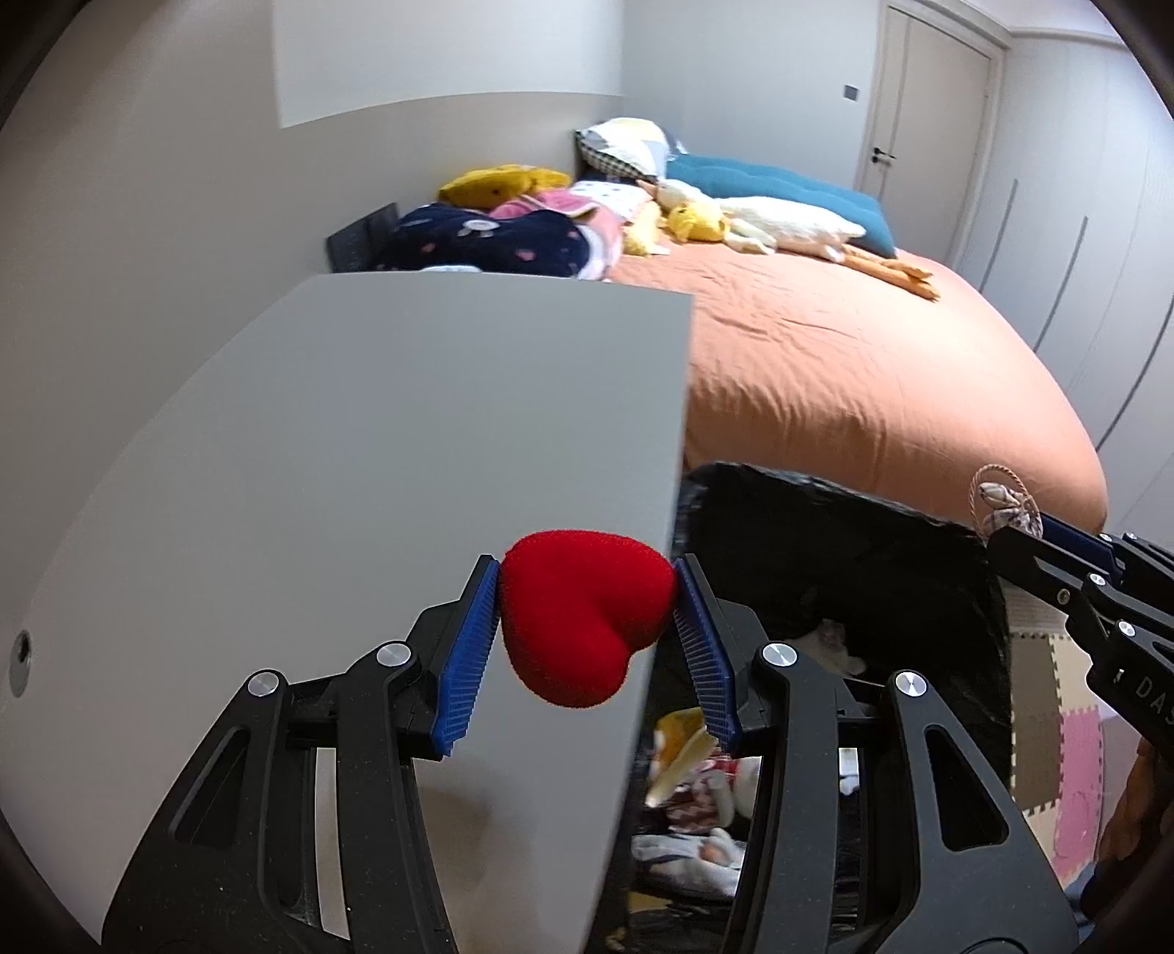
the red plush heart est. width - 4.1cm
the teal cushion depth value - 150.6cm
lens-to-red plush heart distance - 10.4cm
